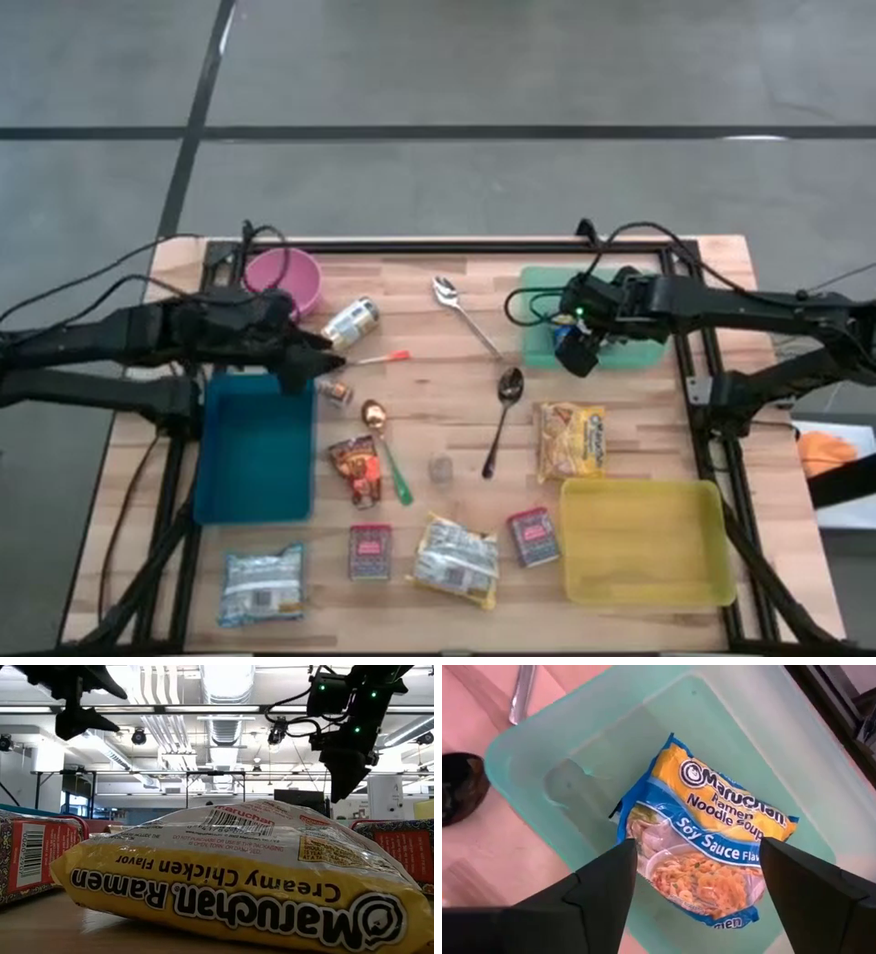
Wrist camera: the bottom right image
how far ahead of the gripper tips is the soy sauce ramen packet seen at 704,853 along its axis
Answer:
About 6.2 cm
